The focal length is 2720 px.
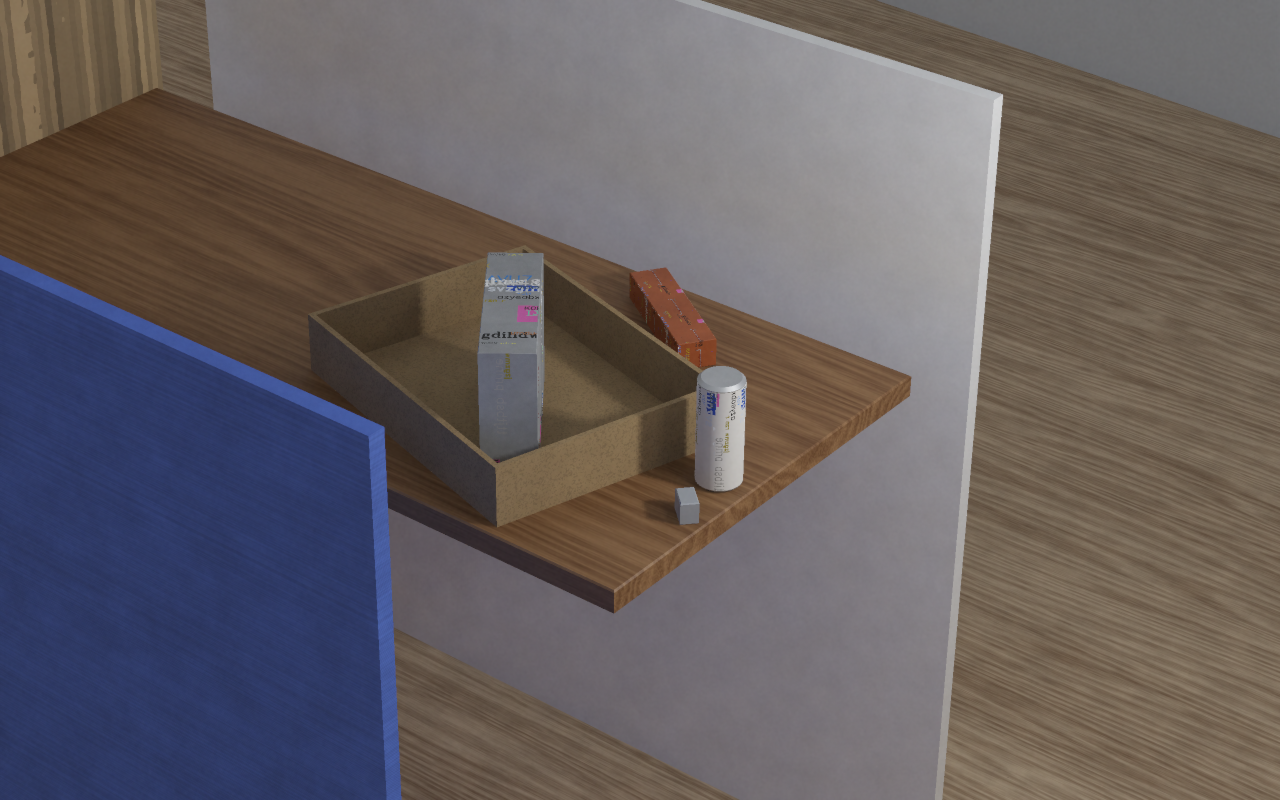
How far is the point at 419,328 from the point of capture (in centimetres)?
324.3

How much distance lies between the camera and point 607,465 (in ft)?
9.719

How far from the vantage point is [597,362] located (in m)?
3.197

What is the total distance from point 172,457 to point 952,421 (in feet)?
3.703

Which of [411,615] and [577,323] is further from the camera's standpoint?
[411,615]

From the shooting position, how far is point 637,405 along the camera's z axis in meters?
3.115

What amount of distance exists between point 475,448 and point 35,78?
110.1 cm

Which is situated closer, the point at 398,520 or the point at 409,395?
the point at 409,395

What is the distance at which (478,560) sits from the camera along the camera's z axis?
4029 millimetres

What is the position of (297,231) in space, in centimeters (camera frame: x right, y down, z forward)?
(-43.8, -21.5, 347.8)

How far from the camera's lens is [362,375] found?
10.072 feet

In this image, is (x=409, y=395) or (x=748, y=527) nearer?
(x=409, y=395)

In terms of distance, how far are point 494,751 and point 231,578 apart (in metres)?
1.435

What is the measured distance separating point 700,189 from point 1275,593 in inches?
55.57

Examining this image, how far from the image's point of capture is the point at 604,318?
10.413 ft

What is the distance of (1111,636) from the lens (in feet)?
13.866

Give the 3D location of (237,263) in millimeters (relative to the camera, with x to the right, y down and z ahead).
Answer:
(-503, -171, 3403)
